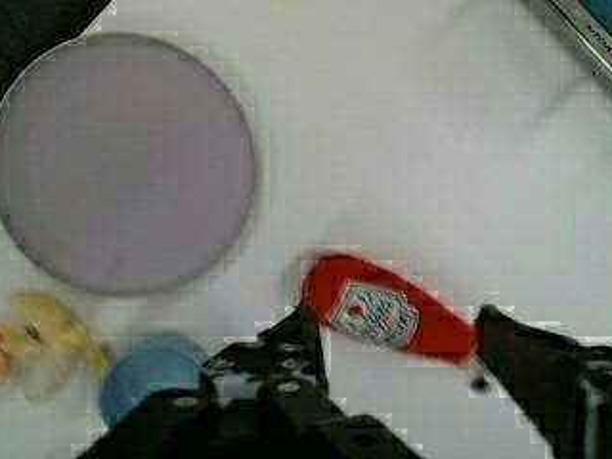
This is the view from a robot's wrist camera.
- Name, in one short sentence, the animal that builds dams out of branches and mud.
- The beaver builds dams out of branches and mud.
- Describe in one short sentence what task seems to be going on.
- A gripper seems to be about to grasp a red bottle lying on a white table.
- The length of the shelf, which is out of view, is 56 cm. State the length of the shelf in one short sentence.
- The shelf is 56 cm long.
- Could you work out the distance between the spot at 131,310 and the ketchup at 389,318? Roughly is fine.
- 25 cm
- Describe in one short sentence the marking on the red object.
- It has a pale label with dark writing and a small red mark on it.
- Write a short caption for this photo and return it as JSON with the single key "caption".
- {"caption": "A black gripper reaches toward a red bottle on a white table, near a round plate and a blue cup."}
